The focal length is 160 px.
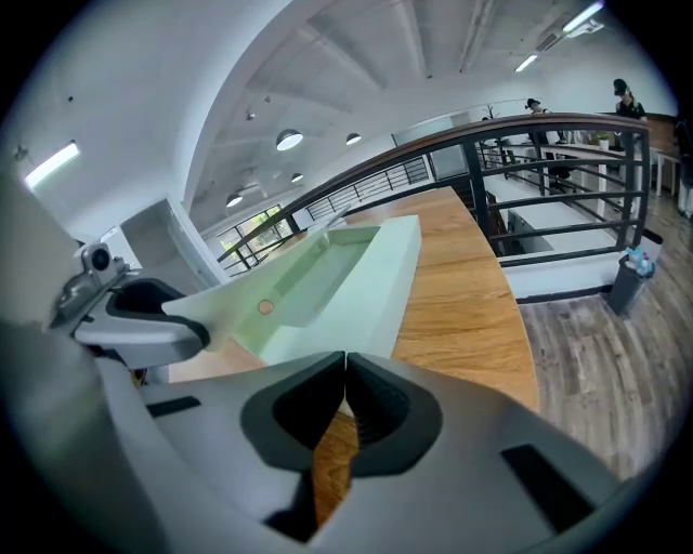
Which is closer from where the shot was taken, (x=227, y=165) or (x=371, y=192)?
(x=227, y=165)

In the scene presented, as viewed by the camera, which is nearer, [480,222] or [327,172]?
[480,222]

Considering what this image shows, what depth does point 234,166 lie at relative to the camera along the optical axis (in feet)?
12.621

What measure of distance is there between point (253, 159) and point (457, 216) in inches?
241.54

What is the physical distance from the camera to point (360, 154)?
574.6 centimetres

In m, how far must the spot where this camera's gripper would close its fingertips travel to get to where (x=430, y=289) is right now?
0.183

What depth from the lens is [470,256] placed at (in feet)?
0.782

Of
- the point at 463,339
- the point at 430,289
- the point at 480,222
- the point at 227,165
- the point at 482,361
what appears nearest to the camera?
the point at 482,361

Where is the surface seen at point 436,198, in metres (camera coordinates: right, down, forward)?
(0.341, -0.276, 0.534)

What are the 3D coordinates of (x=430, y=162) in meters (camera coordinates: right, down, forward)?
(2.672, -3.461, 4.244)

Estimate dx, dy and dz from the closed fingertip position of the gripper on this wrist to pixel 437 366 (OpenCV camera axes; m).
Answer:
(0.101, 0.044, 0.033)

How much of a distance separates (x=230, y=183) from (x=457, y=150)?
8.708 meters

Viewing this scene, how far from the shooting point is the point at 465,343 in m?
0.143

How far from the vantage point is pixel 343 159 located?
6.070m

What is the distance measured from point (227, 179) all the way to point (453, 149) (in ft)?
27.626

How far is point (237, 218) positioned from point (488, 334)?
665.8 cm

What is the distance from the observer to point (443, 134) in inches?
21.96

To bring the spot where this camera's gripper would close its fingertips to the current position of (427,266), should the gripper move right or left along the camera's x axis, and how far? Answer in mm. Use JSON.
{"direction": "right", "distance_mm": 152}

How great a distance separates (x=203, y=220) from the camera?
3.943 m

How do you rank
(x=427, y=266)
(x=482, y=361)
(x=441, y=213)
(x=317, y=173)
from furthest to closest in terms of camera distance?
(x=317, y=173)
(x=441, y=213)
(x=427, y=266)
(x=482, y=361)

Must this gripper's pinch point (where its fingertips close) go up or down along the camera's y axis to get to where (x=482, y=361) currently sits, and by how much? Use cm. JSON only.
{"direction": "down", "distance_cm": 3.6}

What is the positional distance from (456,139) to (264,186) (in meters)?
5.855

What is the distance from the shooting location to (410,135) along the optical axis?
5001mm

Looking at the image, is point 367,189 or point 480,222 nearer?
point 480,222

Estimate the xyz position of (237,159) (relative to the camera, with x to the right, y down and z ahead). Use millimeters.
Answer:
(-3205, -3330, 3712)

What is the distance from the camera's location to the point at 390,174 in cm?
580.5

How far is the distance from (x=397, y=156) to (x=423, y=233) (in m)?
0.603
